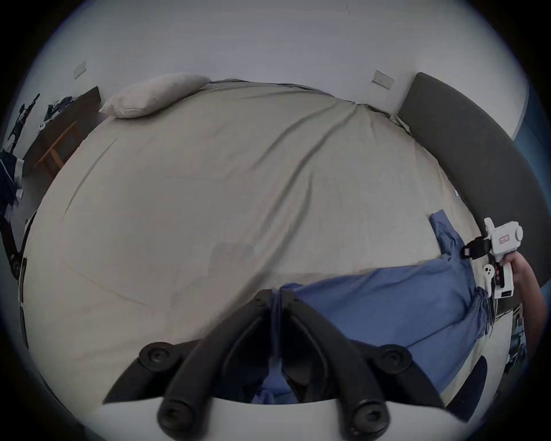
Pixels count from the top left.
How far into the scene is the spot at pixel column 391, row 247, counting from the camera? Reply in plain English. The camera is 24.9cm from the spot at pixel column 391, row 247.
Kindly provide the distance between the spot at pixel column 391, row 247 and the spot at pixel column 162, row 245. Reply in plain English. ~37.6cm
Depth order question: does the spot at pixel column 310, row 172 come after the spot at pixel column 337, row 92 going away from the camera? no
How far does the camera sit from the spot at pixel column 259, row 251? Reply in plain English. It's roughly 21.1cm from the lens.
